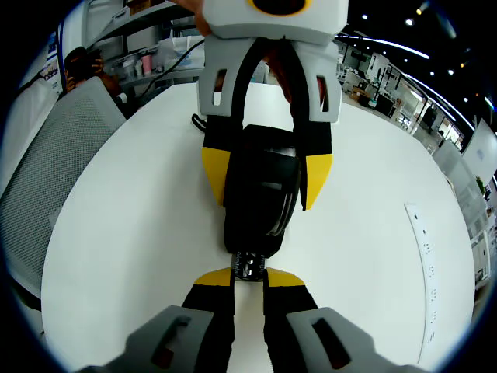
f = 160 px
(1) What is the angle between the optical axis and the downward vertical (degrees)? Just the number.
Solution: 40
